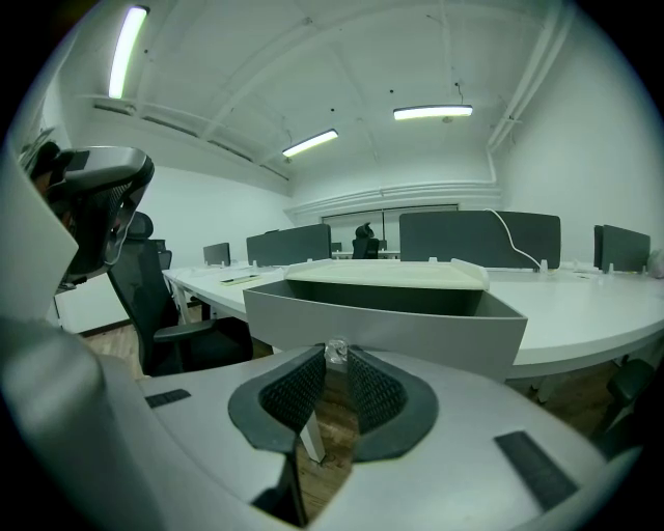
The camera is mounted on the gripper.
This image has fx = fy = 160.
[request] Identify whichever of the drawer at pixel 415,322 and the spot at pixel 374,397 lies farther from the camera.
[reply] the drawer at pixel 415,322
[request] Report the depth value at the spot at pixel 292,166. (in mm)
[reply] about 3969 millimeters
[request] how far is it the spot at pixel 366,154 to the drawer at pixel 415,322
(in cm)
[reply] about 424.3 centimeters
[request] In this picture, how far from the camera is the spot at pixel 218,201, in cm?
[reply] about 265.0 centimeters
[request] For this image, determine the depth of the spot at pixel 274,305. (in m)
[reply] about 0.134 meters
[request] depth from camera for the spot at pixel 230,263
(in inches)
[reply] about 58.9 inches
